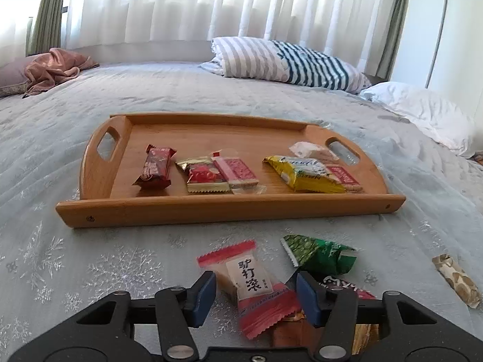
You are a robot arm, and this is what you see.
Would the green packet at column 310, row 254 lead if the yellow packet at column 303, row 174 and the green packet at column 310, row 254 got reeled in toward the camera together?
yes
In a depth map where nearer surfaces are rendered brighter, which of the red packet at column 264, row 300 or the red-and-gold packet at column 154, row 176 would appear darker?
the red-and-gold packet
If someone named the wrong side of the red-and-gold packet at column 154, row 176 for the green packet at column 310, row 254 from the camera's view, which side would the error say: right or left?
left
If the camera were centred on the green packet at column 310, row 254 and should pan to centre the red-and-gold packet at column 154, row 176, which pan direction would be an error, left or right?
right
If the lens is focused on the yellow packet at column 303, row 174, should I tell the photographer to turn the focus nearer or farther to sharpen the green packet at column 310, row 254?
nearer
